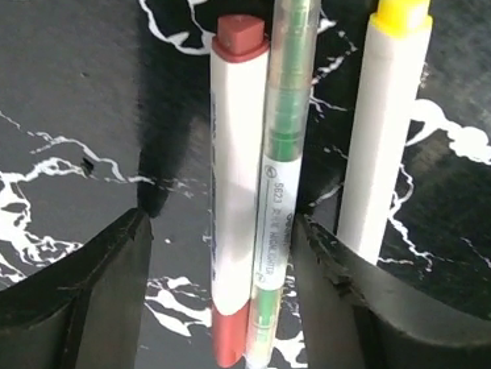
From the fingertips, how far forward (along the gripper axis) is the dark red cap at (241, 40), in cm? 0.7cm
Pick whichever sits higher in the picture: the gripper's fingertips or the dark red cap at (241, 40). the dark red cap at (241, 40)
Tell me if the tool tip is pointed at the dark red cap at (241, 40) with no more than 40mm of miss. no
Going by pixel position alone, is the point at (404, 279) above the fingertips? no
